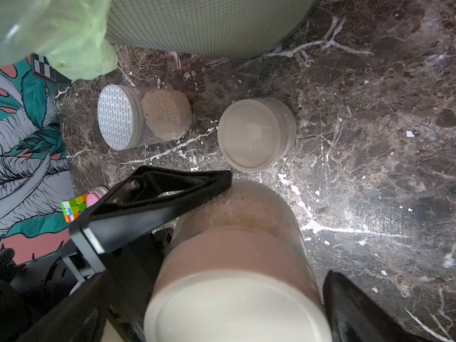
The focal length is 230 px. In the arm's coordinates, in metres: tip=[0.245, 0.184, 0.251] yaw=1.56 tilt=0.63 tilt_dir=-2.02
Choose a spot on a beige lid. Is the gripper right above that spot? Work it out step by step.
Beige lid: at (219, 310)
Spot straight below the gripper: (216, 283)
Offset right in the picture: about 0.005 m
Offset up in the picture: about -0.006 m
Picture right, in the arm's axes = (cos(yaw), sin(yaw)) = (cos(1.56), sin(1.56)) = (0.011, 1.000)
Picture up, in the arm's axes = (-sin(yaw), cos(yaw)) = (-1.000, 0.011)
Move = offset right * picture right + offset up * picture up = 0.005 * (0.011, 1.000) + (-0.006) * (-1.000, 0.011) = (0.006, 0.005) m
Goal = tip + move = (0.245, 0.184) + (0.006, 0.005) = (0.251, 0.189) m
Length of the move = sqrt(0.006^2 + 0.005^2) = 0.008 m
Lined up (within 0.02 m)? 0.008 < 0.02, so yes
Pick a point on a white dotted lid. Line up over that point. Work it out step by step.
White dotted lid: at (114, 112)
Spot straight below the gripper: (216, 283)
Offset right in the picture: about -0.240 m
Offset up in the picture: about 0.057 m
Picture right, in the arm's axes = (cos(yaw), sin(yaw)) = (cos(1.56), sin(1.56)) = (0.011, 1.000)
Picture up, in the arm's axes = (-sin(yaw), cos(yaw)) = (-1.000, 0.011)
Move = offset right * picture right + offset up * picture up = -0.240 * (0.011, 1.000) + 0.057 * (-1.000, 0.011) = (-0.060, -0.239) m
Goal = tip + move = (0.245, 0.184) + (-0.060, -0.239) = (0.185, -0.055) m
Length of the move = sqrt((-0.060)^2 + (-0.239)^2) = 0.246 m
Lined up already (within 0.02 m)? 0.246 >= 0.02, so no
